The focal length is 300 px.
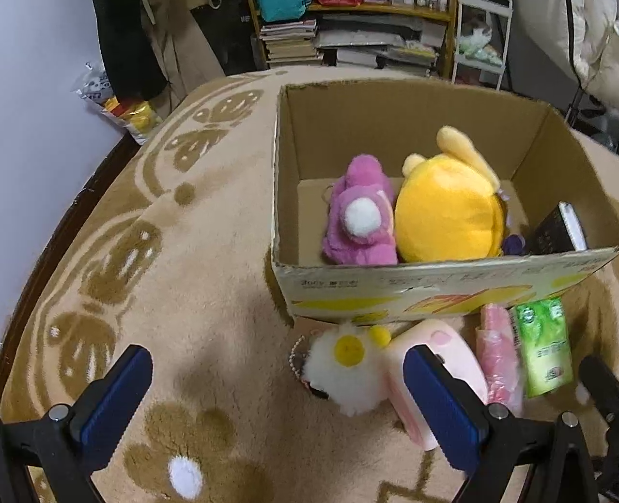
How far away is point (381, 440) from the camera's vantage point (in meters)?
0.17

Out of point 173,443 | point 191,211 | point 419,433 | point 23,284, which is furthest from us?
point 23,284

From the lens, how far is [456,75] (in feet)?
3.03

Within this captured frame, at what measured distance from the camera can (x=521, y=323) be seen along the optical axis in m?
0.18

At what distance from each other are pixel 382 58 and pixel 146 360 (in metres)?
1.17

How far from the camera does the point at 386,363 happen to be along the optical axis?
166 millimetres

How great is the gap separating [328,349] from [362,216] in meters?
0.07

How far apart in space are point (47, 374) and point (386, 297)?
1.104 feet

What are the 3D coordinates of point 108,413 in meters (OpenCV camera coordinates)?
(-0.055, 0.045, 0.060)

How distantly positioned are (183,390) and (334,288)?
152mm

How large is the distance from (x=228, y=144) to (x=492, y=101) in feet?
0.94

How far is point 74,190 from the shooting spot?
0.86 meters

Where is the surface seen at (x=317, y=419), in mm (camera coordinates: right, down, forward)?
(8, 116, 186)

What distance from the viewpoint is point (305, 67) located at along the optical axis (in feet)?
1.50

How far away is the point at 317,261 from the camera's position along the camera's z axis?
241 millimetres

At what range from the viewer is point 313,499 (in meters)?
0.15

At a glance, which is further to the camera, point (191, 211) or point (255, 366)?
point (191, 211)

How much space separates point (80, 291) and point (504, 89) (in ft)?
5.30

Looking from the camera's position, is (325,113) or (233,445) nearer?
(233,445)

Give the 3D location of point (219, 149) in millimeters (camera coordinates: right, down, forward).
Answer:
(-104, -121, 328)

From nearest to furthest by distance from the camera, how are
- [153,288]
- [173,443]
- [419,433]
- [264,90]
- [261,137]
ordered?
[419,433] → [173,443] → [153,288] → [261,137] → [264,90]

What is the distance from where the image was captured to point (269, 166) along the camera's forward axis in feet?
1.00

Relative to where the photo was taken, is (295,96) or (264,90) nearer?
(295,96)
